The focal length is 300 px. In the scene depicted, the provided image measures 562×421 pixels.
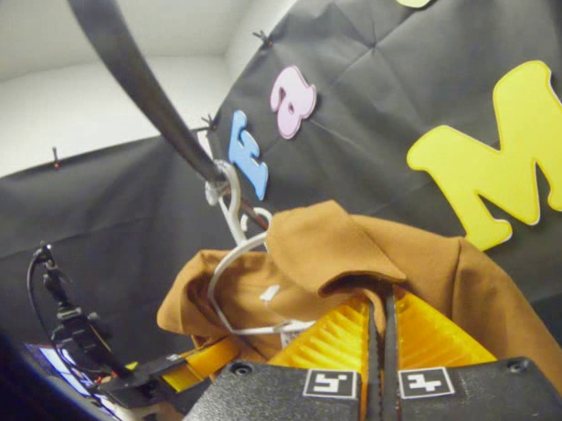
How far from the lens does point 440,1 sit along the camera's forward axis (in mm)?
412

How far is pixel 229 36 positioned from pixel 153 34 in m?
0.69

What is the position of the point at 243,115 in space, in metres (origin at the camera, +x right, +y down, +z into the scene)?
(-0.169, -0.418, 1.120)

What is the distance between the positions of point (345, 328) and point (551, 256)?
522 millimetres

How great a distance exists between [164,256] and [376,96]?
3.304ft

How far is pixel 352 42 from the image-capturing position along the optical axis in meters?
0.65

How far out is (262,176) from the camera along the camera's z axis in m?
1.09

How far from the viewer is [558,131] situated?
0.29m

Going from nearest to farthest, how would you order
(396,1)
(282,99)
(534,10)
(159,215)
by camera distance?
(534,10), (396,1), (282,99), (159,215)

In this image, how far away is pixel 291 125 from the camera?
0.91 meters

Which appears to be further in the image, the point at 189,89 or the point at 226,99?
the point at 189,89

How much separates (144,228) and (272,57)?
90.8 centimetres

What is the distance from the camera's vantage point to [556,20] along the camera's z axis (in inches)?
8.75

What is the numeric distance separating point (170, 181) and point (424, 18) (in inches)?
46.44

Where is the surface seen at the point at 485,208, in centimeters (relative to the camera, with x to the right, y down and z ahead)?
(37.7, 0.6, 45.0)

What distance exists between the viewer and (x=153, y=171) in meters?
1.24

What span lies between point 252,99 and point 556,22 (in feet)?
3.35

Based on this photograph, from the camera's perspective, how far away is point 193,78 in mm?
2070

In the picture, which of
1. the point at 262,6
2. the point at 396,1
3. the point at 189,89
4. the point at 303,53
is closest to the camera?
the point at 396,1

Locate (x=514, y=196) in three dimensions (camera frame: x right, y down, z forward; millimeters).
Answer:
(405, -16, 395)

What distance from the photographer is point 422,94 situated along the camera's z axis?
0.52 m

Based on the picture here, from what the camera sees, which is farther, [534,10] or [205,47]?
[205,47]

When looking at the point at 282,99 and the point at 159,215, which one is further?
the point at 159,215
